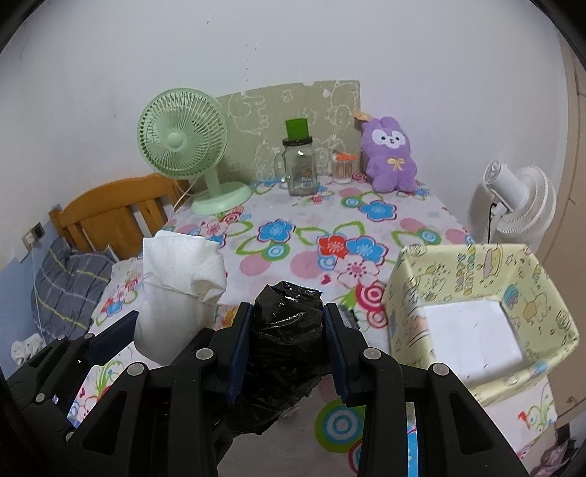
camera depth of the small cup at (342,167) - 0.58 metres
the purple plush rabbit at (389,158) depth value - 0.51 metres
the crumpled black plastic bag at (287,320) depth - 0.10 metres
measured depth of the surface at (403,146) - 0.52 metres
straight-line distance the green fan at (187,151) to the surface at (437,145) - 0.70 metres
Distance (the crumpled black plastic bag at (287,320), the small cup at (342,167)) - 0.55 metres
